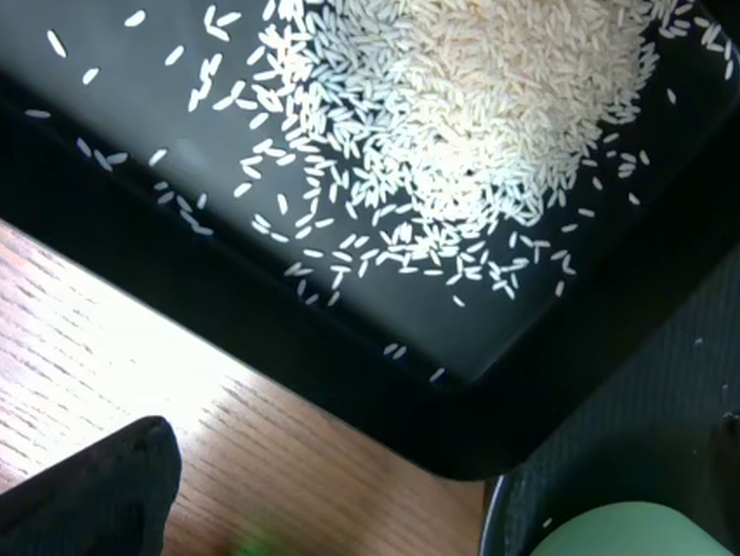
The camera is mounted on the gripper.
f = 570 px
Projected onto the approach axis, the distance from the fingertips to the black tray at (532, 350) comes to 10.8 centimeters.
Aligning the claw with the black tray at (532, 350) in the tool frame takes 3.4 centimeters right and 6.1 centimeters down.
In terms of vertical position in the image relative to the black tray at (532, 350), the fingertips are further down.
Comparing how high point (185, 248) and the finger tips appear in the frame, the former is higher.
